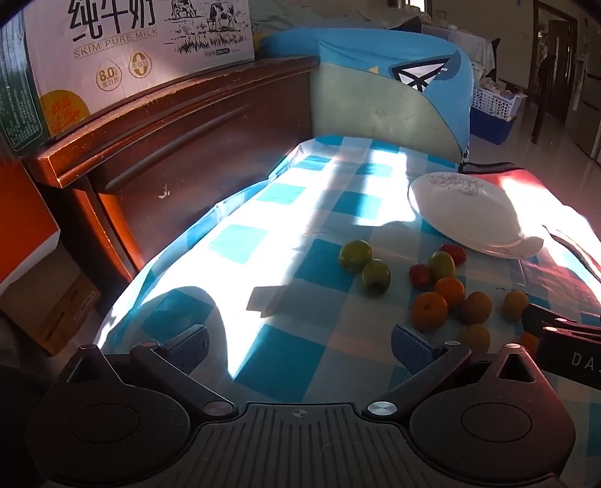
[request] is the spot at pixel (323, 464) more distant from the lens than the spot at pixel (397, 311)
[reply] No.
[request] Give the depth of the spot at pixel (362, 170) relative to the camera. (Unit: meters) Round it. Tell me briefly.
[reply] Roughly 0.43m from the viewpoint.
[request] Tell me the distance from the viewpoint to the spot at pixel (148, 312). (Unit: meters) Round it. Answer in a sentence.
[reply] The camera is 0.24m from the spot at pixel (148, 312).
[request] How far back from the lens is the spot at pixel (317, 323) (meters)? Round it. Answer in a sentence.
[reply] The spot at pixel (317, 323) sits about 0.23m away.
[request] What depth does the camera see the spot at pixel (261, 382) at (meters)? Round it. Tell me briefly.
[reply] Approximately 0.20m.
